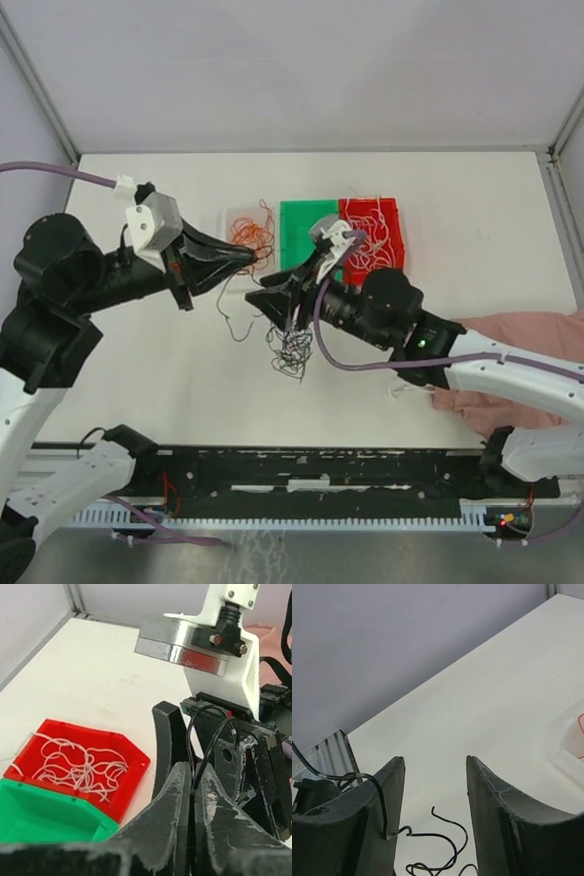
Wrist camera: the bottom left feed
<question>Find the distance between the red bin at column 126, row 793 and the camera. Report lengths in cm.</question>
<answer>About 60.7 cm.</answer>
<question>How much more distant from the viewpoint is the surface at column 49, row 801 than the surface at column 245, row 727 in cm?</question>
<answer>About 37.4 cm.</answer>
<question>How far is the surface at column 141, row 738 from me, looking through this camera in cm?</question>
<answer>About 72.2 cm.</answer>
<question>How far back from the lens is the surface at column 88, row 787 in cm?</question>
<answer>About 64.6 cm.</answer>
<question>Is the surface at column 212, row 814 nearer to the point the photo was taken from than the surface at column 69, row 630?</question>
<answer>Yes.</answer>
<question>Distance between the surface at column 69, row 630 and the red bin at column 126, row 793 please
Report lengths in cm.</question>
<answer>About 52.2 cm.</answer>
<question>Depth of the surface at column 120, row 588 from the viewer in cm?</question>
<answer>About 96.8 cm.</answer>
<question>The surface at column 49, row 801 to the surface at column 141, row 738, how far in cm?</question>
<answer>About 20.6 cm.</answer>
